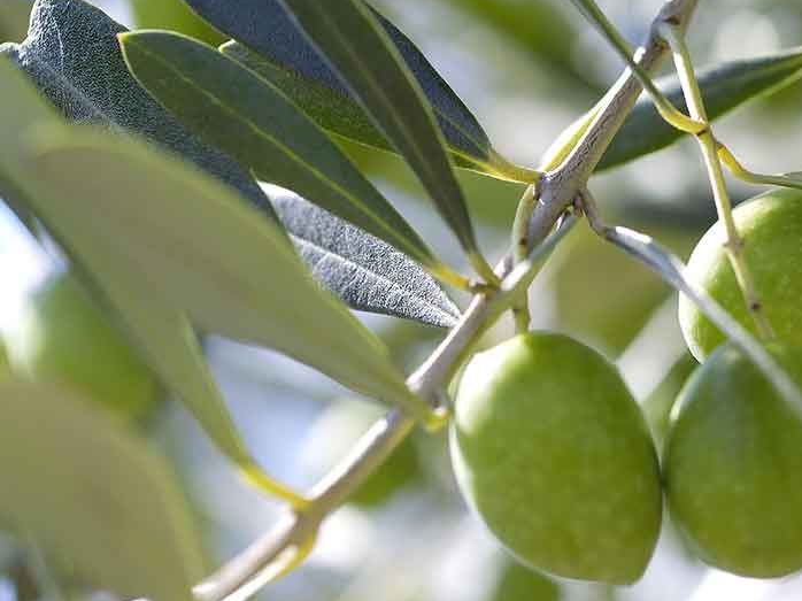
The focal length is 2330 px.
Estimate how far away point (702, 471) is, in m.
0.197
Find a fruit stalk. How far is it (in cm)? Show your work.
Position in the image: (716, 177)
Edges: (670, 23), (764, 338)
Size in the image = sqrt((764 - 670)^2 + (338 - 23)^2) = 329 px
True size ≈ 3.0 cm
Distance from the camera = focal length * true size / size in the image = 2330 * 3.0 / 329 = 21.2 cm
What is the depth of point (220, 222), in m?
0.179
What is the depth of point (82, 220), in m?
0.175
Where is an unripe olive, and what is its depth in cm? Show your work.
Position in the image: (558, 457)
Edges: (496, 347), (625, 584)
Size in the image = sqrt((625 - 496)^2 + (584 - 347)^2) = 270 px
True size ≈ 2.3 cm
Distance from the camera = focal length * true size / size in the image = 2330 * 2.3 / 270 = 19.8 cm
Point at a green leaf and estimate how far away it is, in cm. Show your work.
Position in the image: (201, 254)
Edges: (39, 147), (422, 406)
Size in the image = sqrt((422 - 39)^2 + (406 - 147)^2) = 462 px
True size ≈ 3.6 cm
Distance from the camera = focal length * true size / size in the image = 2330 * 3.6 / 462 = 18.2 cm
